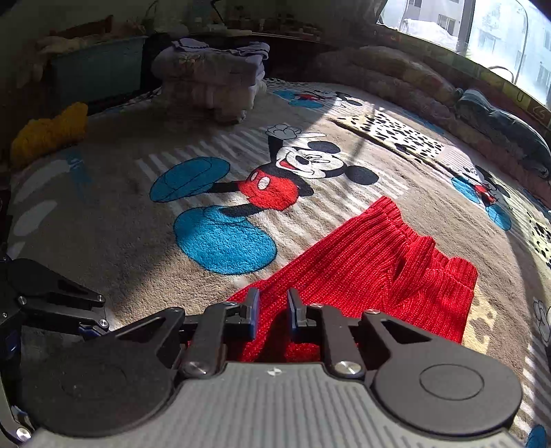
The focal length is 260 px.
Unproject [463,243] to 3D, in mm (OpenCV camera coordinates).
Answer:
(248, 15, 265)

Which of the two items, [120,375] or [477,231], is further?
[477,231]

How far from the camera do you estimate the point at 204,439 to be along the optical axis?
3.5 centimetres

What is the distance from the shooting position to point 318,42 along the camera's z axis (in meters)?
1.09

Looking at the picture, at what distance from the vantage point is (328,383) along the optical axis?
0.05 metres

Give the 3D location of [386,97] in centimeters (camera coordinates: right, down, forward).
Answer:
(48.2, -56.8, 89.8)

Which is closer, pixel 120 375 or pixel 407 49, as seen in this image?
pixel 120 375

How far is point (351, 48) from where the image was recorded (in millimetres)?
984

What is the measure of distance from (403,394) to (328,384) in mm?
18

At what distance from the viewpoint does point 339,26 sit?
3.782 ft

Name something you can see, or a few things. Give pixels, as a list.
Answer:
- yellow garment (48,134)

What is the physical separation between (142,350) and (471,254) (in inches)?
13.60

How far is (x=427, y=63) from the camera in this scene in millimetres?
843

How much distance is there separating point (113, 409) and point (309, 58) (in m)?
1.46

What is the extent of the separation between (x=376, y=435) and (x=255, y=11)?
6.738 feet

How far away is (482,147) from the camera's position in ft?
1.94

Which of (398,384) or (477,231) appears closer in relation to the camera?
(398,384)

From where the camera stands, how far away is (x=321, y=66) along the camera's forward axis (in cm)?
107.1
